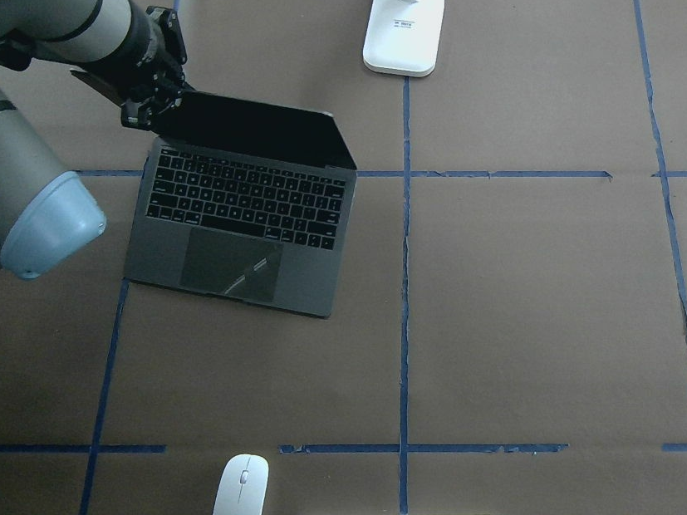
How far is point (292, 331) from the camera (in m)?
0.812
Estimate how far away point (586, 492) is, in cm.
74.0
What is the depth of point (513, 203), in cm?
88.6
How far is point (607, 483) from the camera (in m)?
0.743
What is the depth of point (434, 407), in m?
0.774
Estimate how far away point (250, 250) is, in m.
0.825
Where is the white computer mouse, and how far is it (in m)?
(240, 502), 0.706 m
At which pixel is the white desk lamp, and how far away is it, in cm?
(404, 27), 96.6 cm
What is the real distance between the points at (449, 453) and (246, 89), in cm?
64.7
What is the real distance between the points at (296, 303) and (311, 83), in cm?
37.4
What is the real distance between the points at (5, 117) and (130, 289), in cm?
46.8
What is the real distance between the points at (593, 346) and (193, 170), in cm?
62.3
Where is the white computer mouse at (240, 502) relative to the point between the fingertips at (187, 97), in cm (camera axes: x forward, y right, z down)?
4.2, 4.8, 48.1
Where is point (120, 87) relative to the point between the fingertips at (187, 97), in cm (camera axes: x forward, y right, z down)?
-13.3, -0.8, 2.4
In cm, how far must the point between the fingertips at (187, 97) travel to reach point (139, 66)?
15.7
